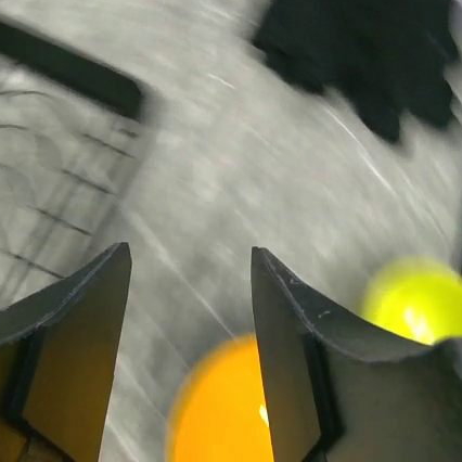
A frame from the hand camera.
Is the gap between the fingertips and the lime green bowl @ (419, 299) smaller than 10cm?
No.
